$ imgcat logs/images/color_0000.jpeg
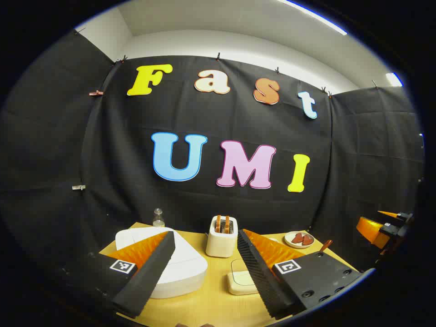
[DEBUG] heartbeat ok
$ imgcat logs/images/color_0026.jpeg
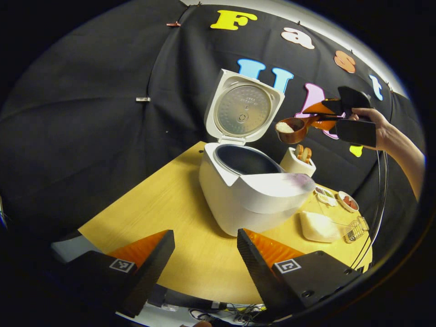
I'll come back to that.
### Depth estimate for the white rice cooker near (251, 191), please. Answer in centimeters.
23.0 centimeters

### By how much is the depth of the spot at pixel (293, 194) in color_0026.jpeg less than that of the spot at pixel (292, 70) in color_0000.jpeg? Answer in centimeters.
67.4 centimeters

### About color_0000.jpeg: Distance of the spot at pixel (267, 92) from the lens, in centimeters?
87.0 centimeters

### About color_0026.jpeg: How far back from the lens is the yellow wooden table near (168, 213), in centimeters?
33.5 centimeters

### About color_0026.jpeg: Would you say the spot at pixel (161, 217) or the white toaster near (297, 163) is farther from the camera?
The white toaster near (297, 163)

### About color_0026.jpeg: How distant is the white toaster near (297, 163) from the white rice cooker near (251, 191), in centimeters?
40.4 centimeters

